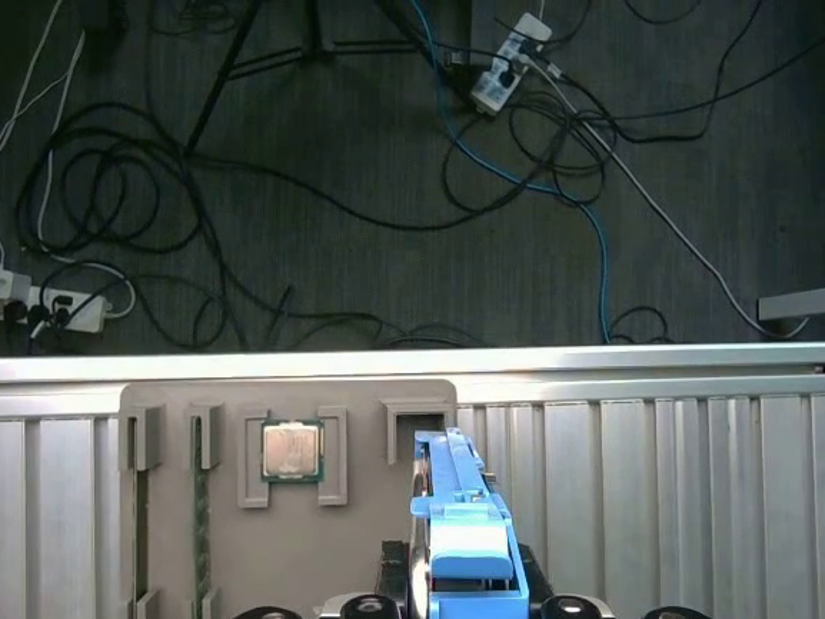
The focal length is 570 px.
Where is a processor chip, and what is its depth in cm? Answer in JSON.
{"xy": [292, 451], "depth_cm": 34.2}
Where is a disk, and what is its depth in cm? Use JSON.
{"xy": [473, 573], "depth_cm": 12.1}
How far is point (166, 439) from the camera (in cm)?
33.8
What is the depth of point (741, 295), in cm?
128.8
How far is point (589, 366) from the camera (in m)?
0.38
